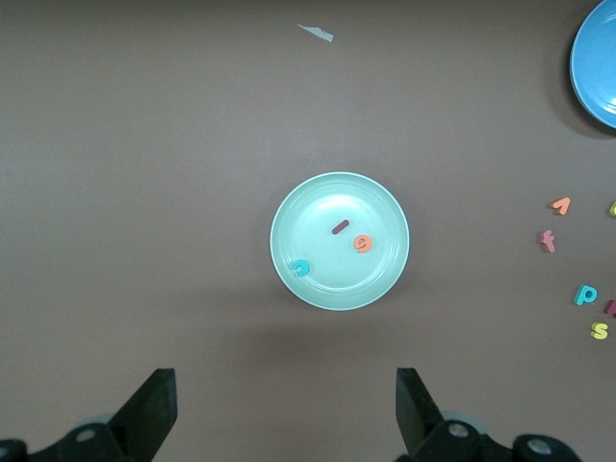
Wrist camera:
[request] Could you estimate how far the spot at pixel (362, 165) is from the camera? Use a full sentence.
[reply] From the viewpoint of this photo, the spot at pixel (362, 165) is 547 millimetres away.
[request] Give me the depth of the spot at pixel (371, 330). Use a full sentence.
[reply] The z-distance from the camera to the spot at pixel (371, 330) is 564 millimetres.
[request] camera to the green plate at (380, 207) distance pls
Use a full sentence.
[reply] Looking through the camera, the green plate at (380, 207) is about 538 millimetres away.
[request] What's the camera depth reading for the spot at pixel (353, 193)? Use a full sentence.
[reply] The spot at pixel (353, 193) has a depth from the camera of 540 millimetres.
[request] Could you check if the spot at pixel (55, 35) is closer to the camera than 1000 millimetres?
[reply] Yes
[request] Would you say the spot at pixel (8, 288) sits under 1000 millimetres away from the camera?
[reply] Yes
